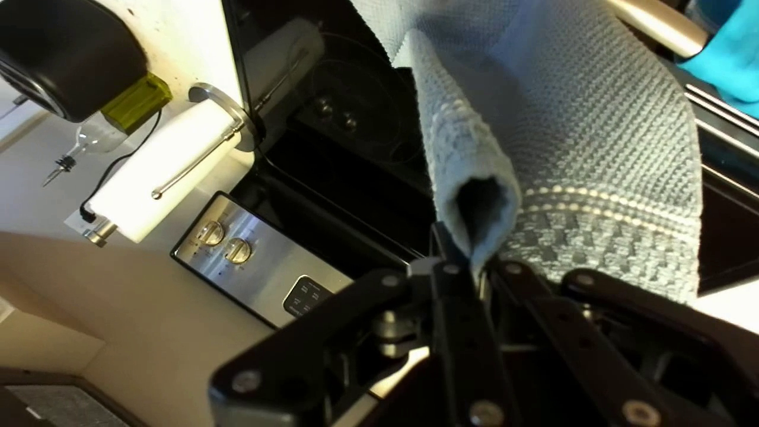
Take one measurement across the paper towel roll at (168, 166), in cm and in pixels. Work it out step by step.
Actual span ≈ 27.8 cm
Opposite edges: (113, 222), (224, 110)
Span in the image = √((224 - 113)² + (222 - 110)²) = 158 px
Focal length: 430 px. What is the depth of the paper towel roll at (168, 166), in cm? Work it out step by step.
Depth = focal length × actual span / span in the image = 430 × 27.8 / 158 = 75.7 cm
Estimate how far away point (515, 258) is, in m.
0.15
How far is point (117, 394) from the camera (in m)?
0.82
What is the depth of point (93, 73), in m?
0.79
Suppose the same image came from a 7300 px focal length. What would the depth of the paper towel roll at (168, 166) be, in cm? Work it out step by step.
Depth = focal length × actual span / span in the image = 7300 × 27.8 / 158 = 1284.4 cm
